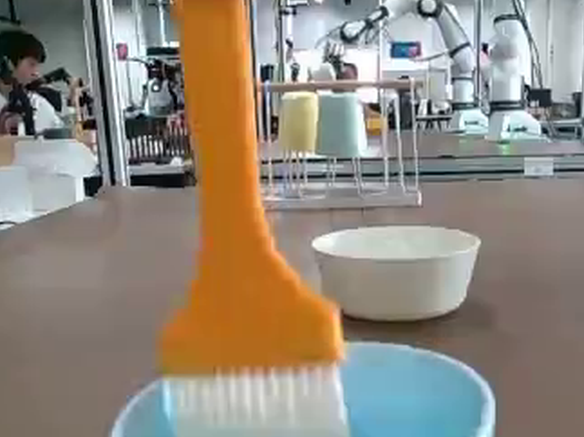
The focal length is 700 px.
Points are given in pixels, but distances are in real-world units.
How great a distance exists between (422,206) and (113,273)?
1.580ft

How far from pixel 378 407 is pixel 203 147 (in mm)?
76

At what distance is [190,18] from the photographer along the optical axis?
0.11 m

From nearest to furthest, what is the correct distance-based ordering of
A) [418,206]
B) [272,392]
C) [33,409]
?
[272,392] < [33,409] < [418,206]

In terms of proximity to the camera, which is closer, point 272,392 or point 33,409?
point 272,392

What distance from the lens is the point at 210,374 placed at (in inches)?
4.55

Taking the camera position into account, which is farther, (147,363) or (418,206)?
(418,206)

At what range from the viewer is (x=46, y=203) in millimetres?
1145

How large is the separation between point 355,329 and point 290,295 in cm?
34.9

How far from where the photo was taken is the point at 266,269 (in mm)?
114

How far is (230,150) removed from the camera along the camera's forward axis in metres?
0.11

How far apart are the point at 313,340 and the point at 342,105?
92.7 cm

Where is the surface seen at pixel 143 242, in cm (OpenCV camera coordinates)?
(-16.3, 2.9, 80.4)

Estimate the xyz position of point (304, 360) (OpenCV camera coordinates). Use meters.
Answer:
(0.002, 0.023, 0.114)

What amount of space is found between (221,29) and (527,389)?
0.28 meters

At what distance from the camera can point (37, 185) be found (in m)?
1.15

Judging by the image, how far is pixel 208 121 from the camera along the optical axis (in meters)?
0.11

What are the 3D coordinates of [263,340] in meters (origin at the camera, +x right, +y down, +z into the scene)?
(-0.005, 0.020, 0.115)

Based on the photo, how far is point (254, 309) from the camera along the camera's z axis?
0.375 feet

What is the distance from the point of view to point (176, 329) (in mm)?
116

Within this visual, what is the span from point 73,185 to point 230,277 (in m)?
1.16

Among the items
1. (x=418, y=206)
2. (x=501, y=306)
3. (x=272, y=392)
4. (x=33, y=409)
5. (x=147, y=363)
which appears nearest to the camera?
(x=272, y=392)

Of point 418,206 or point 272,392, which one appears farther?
point 418,206
